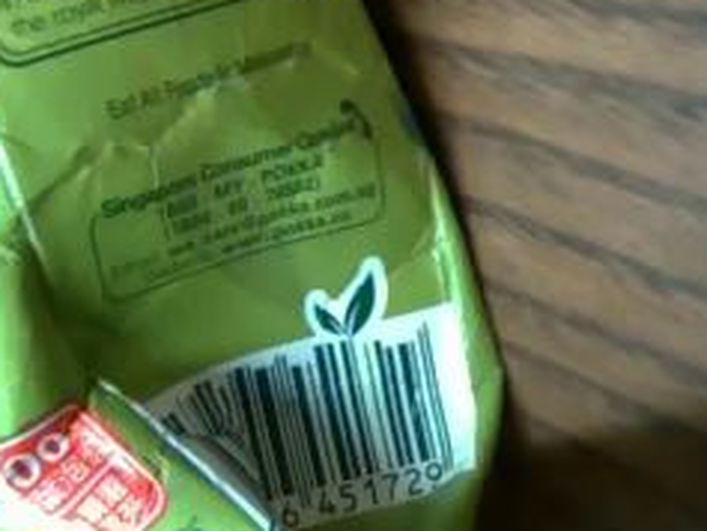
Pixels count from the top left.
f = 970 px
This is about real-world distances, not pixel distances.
range the spot at column 535, row 216 to the spot at column 395, row 338: 2 centimeters
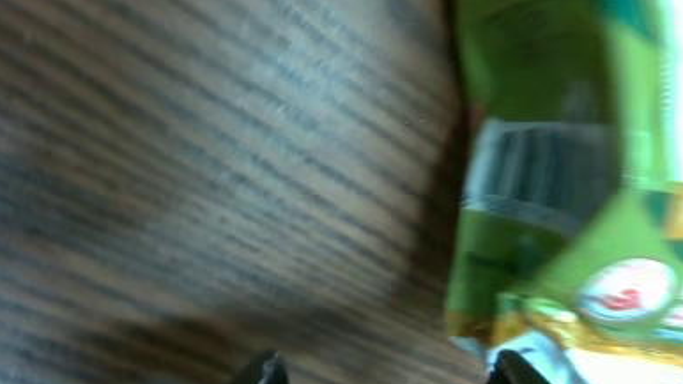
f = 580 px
range the spot at column 191, row 71 to the spot at column 20, row 119: 3 centimeters
